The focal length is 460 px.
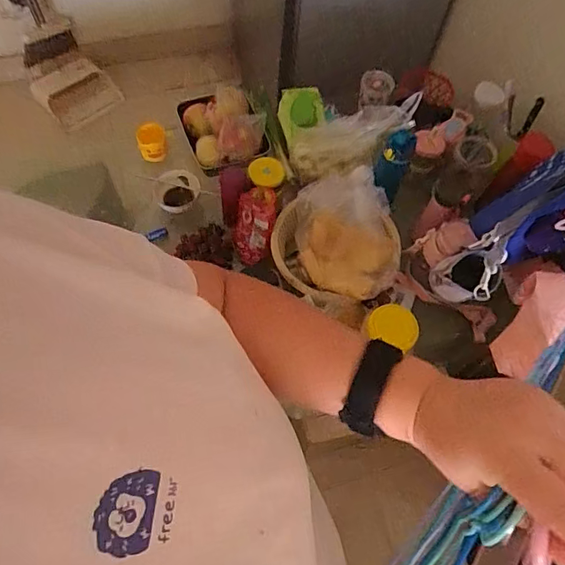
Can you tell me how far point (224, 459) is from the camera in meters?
0.237

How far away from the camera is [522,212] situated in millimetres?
674

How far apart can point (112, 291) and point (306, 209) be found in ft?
2.710

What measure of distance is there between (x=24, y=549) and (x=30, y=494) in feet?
0.058

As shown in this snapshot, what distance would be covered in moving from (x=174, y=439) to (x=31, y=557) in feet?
0.234

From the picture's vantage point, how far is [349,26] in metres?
1.498

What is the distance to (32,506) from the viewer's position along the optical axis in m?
0.165

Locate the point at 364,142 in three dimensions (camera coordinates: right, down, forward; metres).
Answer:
(0.186, -0.319, 1.053)

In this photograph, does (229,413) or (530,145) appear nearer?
(229,413)

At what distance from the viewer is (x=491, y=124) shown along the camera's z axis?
1.186m

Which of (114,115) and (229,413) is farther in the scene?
(114,115)

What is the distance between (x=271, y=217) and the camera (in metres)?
1.027

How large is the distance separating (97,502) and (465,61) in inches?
72.09

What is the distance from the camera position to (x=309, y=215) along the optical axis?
3.354ft

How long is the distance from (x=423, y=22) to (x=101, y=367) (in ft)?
5.477

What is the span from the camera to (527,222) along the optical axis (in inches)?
25.18

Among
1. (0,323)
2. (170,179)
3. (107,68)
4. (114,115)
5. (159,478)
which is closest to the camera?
(0,323)

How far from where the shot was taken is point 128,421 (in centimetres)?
20.6

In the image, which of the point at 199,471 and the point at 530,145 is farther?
the point at 530,145

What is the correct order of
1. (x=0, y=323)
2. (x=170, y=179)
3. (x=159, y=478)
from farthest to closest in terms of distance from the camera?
1. (x=170, y=179)
2. (x=159, y=478)
3. (x=0, y=323)

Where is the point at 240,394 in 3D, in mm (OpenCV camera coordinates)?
(-25, 65, 268)

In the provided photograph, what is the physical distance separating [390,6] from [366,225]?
0.815 meters

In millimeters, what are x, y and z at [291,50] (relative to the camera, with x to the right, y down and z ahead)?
(31, -790, 1568)
